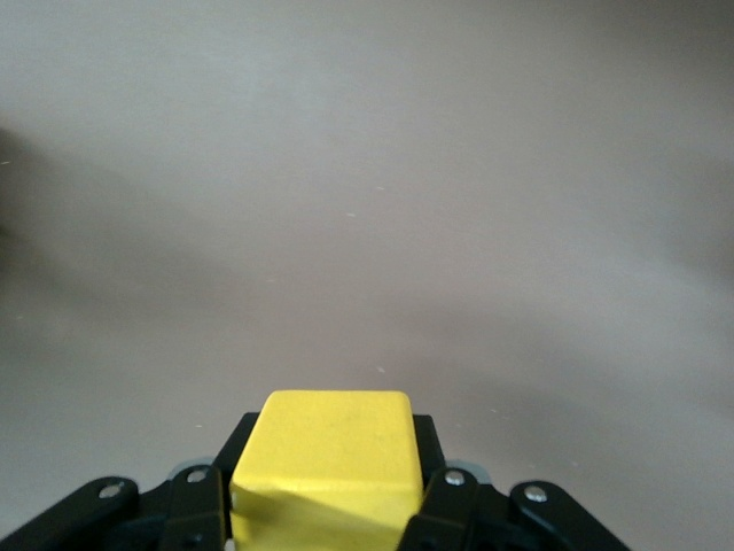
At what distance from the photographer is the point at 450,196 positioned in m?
0.38

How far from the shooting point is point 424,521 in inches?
3.62

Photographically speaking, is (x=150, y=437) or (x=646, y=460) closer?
(x=646, y=460)

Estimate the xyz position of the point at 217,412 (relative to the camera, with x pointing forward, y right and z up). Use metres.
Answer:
(0.441, -0.152, -0.135)

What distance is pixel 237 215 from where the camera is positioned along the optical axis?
15.94 inches

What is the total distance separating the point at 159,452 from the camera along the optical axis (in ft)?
1.50

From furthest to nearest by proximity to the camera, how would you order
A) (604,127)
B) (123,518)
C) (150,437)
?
(150,437) → (604,127) → (123,518)

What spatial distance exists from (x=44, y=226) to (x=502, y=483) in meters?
0.51

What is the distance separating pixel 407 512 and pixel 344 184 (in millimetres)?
312

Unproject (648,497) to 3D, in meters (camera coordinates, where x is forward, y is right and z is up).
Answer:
(0.408, 0.259, -0.205)

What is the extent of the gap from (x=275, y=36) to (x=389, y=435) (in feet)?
1.18

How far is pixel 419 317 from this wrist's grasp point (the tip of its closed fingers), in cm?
24.7

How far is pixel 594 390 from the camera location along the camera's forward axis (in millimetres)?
397

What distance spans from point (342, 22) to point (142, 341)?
0.35 meters

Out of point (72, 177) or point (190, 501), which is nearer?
point (190, 501)

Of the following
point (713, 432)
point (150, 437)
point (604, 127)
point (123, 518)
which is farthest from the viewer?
point (150, 437)

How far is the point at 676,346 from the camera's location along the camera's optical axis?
383 mm

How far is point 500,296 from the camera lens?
0.39 m

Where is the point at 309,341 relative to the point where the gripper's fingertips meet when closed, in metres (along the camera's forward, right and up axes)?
(0.254, -0.046, -0.001)

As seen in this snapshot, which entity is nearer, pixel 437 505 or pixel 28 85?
pixel 437 505

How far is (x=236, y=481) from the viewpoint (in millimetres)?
115

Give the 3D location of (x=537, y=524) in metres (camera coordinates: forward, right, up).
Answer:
(0.097, 0.037, -0.054)

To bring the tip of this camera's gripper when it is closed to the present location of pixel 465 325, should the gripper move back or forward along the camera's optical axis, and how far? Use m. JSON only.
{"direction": "forward", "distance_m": 0.236}

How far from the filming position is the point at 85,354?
446 millimetres

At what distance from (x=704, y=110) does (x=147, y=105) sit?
0.47 m

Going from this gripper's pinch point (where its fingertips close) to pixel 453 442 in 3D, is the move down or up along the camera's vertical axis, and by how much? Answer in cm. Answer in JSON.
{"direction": "down", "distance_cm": 9.7}

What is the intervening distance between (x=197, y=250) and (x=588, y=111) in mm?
362
